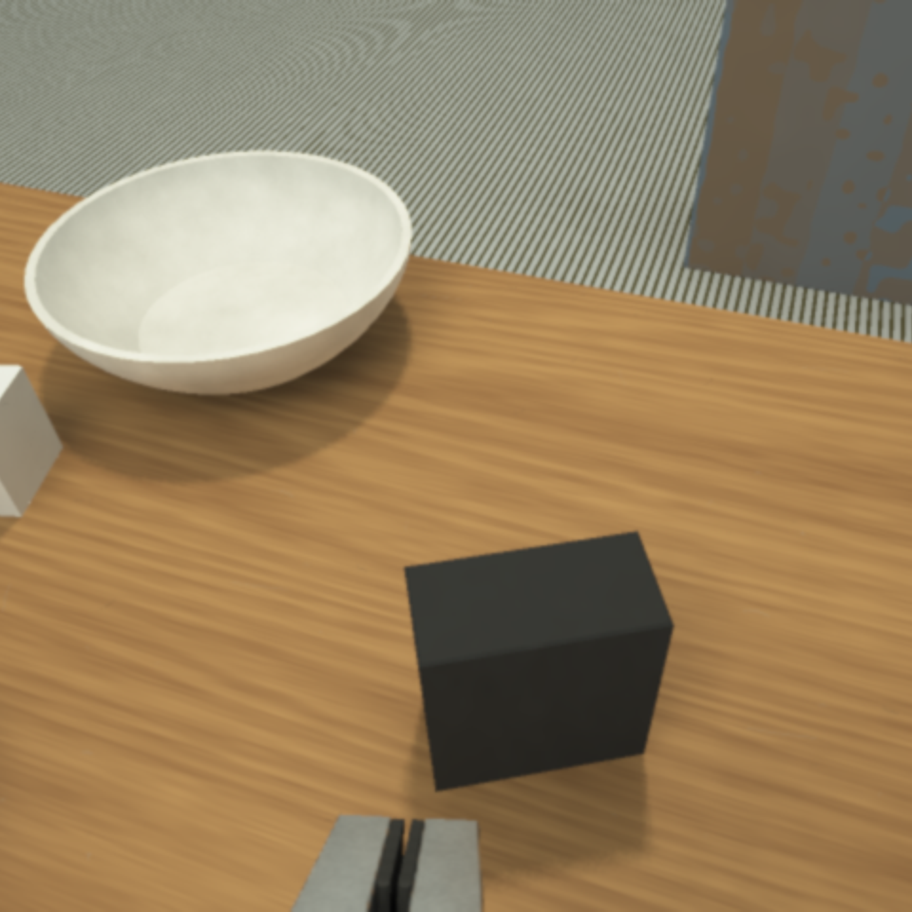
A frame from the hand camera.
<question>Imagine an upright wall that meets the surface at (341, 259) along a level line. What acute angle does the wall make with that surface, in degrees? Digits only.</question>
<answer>46</answer>
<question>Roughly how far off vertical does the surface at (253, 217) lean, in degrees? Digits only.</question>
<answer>41</answer>
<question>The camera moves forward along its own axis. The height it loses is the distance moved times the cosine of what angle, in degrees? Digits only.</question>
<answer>44</answer>
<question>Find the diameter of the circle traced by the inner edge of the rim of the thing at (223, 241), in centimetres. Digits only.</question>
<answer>15.7</answer>
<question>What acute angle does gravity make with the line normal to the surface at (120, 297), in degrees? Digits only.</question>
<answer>44</answer>
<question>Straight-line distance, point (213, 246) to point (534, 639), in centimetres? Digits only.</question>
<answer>31.5</answer>
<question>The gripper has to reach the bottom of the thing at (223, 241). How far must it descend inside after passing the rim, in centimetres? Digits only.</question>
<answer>4.3</answer>
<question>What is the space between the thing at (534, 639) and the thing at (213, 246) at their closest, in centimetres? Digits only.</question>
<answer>13.5</answer>
